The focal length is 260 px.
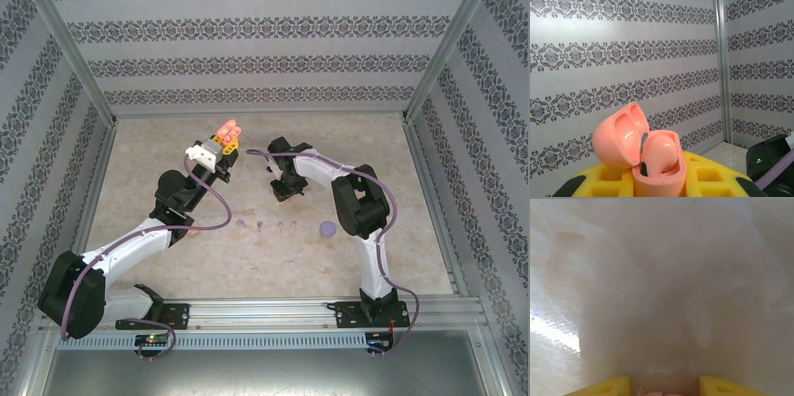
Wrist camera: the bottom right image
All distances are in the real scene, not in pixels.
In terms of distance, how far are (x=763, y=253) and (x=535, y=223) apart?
66mm

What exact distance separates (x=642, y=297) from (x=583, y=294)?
0.72 inches

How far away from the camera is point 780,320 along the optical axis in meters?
0.084

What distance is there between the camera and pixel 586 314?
8.4 centimetres

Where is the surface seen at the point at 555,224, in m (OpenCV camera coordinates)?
(-0.030, -0.021, 0.074)

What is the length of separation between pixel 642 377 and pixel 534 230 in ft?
0.193

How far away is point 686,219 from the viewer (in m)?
0.073

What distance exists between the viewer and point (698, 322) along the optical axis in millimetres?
84

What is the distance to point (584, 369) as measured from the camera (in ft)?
0.298

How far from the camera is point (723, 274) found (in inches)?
3.10

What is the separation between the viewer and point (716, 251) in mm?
76

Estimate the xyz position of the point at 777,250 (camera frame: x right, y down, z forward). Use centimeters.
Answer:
(3.4, -1.4, 7.6)

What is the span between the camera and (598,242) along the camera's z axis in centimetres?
7.5

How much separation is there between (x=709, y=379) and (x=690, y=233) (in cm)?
4.7

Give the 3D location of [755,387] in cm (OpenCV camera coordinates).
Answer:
(3.3, 3.2, 9.3)

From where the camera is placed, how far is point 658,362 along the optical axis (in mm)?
90
